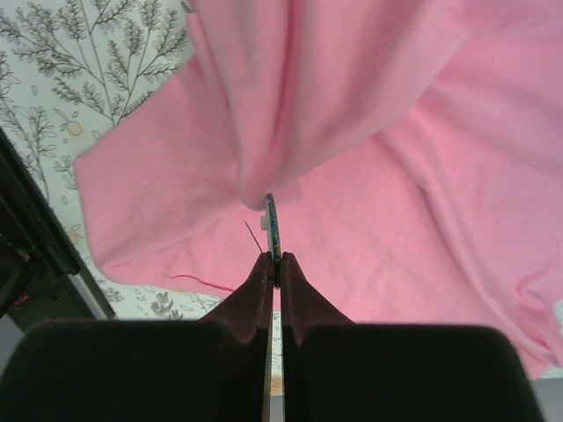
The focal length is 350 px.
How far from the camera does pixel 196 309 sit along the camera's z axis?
12.09 inches

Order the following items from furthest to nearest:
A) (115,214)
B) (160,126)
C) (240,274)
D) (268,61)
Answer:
(240,274) → (115,214) → (160,126) → (268,61)

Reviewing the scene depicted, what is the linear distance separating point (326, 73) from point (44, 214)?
226 mm

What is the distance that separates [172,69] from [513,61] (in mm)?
186

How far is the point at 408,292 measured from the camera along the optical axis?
28.8cm

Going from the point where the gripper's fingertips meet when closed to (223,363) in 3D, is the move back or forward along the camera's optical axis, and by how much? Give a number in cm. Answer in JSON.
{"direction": "back", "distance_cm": 11.3}

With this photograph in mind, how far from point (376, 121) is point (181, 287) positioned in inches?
7.89

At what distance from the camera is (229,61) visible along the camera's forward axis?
6.77 inches

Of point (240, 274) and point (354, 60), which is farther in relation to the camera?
point (240, 274)

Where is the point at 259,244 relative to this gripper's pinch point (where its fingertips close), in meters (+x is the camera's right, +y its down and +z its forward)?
(-0.015, 0.003, 0.112)

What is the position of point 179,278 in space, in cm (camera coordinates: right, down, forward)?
(-8.3, 5.1, 28.0)

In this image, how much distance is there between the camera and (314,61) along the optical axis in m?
0.172

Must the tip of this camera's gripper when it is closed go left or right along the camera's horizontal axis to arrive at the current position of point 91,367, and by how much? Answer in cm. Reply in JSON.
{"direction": "left", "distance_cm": 1.6}

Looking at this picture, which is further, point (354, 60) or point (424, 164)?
point (424, 164)

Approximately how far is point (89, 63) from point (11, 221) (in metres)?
0.140

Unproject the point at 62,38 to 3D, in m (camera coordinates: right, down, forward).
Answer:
(-0.118, -0.096, 0.185)

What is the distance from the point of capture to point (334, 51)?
0.561 ft

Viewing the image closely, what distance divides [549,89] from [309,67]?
13.8 cm

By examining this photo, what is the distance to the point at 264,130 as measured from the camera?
0.187 m

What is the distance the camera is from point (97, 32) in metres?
0.183

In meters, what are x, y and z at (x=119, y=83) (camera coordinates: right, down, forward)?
(-0.094, -0.076, 0.197)

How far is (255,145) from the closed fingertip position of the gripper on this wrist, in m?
0.071

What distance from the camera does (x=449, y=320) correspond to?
306 millimetres

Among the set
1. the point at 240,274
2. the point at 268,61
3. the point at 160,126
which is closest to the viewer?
the point at 268,61

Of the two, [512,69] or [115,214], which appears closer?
[512,69]

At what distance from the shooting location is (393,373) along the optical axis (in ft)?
0.102

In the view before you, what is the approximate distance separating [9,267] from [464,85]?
0.320 meters
